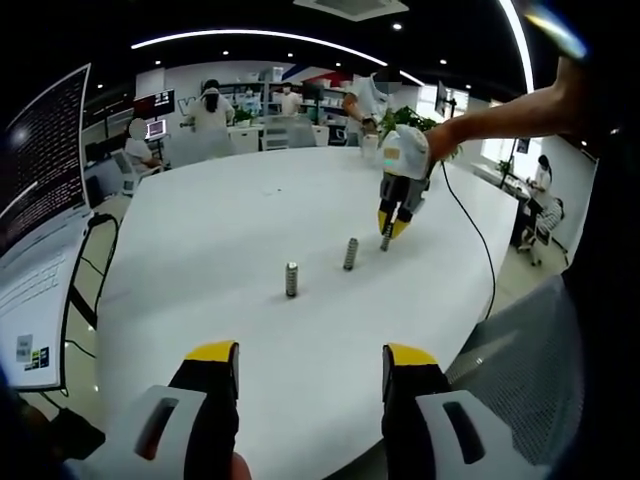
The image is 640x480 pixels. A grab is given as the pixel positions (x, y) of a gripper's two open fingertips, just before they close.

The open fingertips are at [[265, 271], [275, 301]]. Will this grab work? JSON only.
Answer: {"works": false, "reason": "misses"}

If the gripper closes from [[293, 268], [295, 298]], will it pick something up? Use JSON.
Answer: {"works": true}

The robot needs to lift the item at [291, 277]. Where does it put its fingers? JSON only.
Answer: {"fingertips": [[270, 283], [313, 282]]}

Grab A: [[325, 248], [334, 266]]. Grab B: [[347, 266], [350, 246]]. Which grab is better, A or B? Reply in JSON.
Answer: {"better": "B", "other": "misses"}

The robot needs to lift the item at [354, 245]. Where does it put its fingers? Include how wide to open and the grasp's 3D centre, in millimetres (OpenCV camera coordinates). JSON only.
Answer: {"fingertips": [[336, 254], [363, 257]], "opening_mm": 44, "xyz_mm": [57, 10, 335]}

